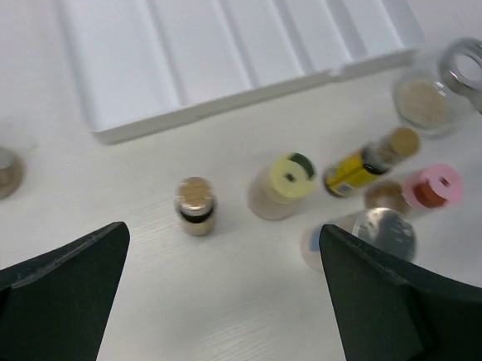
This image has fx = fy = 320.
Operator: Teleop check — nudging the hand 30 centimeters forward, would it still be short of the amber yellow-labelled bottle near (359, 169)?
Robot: No.
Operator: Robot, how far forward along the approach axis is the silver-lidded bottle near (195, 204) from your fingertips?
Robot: 73 millimeters.
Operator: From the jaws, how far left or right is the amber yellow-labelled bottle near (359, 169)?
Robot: 135 millimeters to the right.
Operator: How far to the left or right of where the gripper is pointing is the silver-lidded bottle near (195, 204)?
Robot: 26 millimeters to the left.
